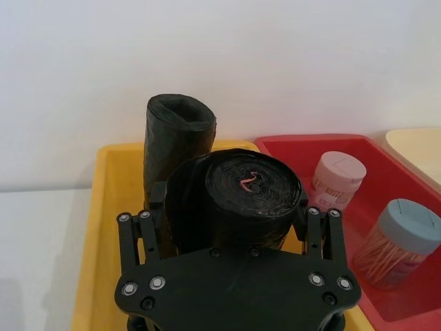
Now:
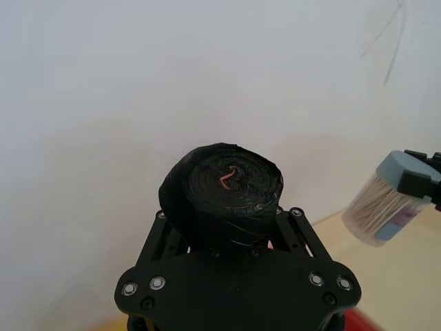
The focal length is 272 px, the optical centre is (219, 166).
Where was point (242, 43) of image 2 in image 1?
out of view
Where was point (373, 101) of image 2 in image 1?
out of view
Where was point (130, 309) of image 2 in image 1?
on the gripper
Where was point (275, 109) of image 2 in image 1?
out of view
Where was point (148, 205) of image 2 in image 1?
[271, 16]
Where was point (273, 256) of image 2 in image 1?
on the gripper
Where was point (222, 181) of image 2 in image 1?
moved
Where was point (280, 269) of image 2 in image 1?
on the gripper
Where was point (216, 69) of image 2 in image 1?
out of view
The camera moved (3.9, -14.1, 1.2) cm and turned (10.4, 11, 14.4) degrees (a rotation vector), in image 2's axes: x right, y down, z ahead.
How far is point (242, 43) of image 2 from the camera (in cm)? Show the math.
Same point in image 1: out of view, so can't triangulate
Depth: about 29.3 cm
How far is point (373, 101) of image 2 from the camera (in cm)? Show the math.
Same point in image 1: out of view, so can't triangulate
Depth: about 46.9 cm
